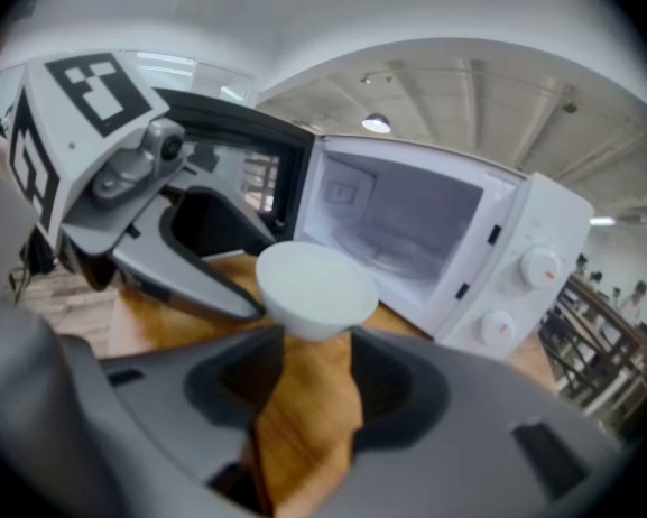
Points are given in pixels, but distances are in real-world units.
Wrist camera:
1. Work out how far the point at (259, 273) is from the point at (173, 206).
approx 7.4 cm
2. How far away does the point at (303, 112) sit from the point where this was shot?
The camera is 396.8 cm from the point at (303, 112).
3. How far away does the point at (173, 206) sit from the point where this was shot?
8.1 cm or so.
